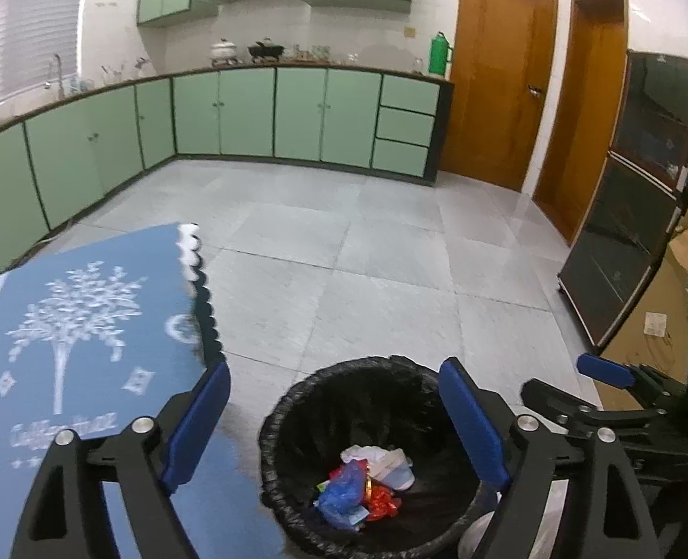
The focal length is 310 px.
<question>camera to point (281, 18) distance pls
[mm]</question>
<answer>Close to 1758 millimeters.</answer>
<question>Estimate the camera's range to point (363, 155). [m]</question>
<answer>1.951 meters.</answer>
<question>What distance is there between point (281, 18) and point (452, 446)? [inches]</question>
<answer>Approximately 110.3 inches.</answer>
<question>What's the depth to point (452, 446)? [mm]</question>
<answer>I'd estimate 456 millimeters.</answer>
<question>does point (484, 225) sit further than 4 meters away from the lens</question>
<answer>no</answer>
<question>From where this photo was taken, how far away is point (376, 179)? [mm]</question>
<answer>Somewhere near 1984 millimeters.</answer>
